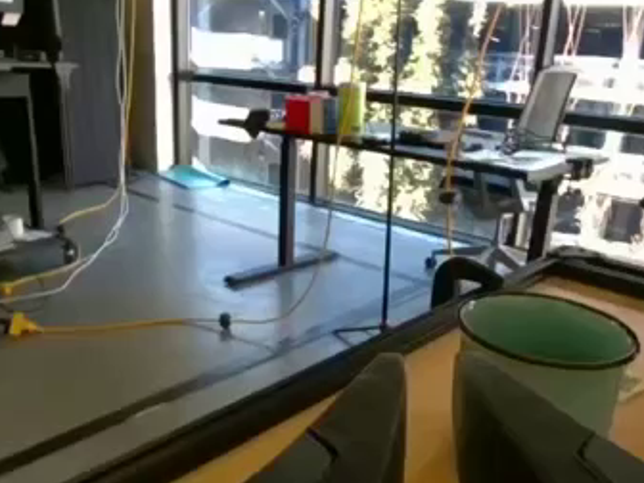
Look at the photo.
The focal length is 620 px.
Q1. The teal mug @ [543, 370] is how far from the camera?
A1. 1.1 feet.

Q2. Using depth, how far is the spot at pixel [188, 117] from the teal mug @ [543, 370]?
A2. 16.4 feet.

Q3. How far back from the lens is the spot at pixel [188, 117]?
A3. 16.6 feet.

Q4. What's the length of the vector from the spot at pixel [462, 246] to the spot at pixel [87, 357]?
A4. 7.1 feet.

